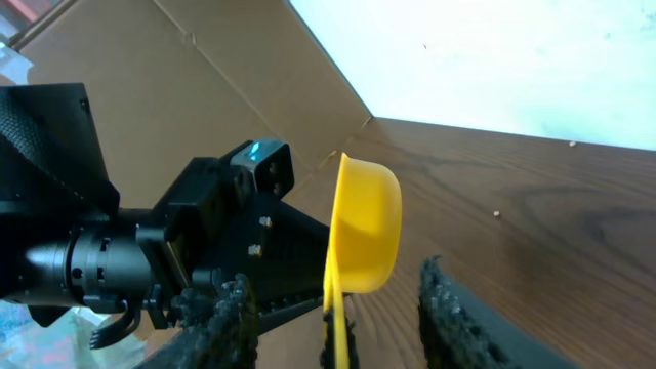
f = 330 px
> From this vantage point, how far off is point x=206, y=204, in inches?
6.1 in
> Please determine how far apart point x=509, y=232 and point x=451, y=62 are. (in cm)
25.9 cm
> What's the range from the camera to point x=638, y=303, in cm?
26.5 cm
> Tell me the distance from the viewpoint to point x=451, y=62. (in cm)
48.8 cm
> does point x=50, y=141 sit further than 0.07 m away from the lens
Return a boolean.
True
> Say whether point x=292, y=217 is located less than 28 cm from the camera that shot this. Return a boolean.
True
